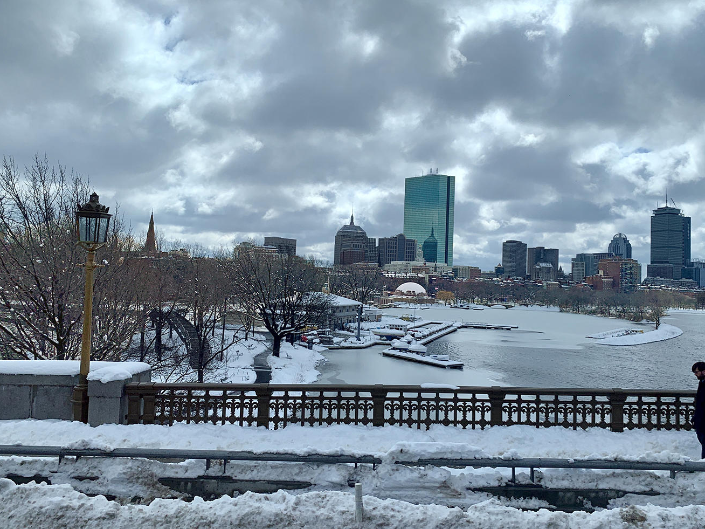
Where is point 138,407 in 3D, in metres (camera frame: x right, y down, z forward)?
(-3.39, 2.27, 8.38)

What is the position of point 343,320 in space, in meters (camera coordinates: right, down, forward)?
(-1.24, 7.89, 72.81)

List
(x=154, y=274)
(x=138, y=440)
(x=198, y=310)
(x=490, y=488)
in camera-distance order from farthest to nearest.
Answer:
(x=198, y=310), (x=154, y=274), (x=138, y=440), (x=490, y=488)

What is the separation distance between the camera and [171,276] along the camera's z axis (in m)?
31.1

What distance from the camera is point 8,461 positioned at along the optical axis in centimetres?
683

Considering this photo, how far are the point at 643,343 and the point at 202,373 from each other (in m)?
63.9

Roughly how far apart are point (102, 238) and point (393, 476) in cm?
606

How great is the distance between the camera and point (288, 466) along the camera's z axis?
670 centimetres

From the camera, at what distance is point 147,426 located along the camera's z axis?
26.5ft

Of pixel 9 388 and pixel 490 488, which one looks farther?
pixel 9 388

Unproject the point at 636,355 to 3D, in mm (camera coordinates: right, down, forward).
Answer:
(31770, 10183, 55224)

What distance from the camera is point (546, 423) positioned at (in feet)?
28.0

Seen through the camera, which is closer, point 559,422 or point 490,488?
point 490,488

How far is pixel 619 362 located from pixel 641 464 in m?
49.2

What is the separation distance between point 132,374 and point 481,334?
7418cm

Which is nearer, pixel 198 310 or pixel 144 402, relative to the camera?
pixel 144 402

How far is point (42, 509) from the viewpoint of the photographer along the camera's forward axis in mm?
5674

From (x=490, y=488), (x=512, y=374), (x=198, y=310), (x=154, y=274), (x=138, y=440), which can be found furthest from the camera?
(x=512, y=374)

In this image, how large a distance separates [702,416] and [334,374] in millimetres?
31539

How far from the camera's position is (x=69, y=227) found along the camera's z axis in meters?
18.3

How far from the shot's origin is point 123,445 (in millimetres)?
7211

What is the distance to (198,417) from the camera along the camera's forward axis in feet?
28.0

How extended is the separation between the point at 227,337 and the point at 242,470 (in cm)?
4313
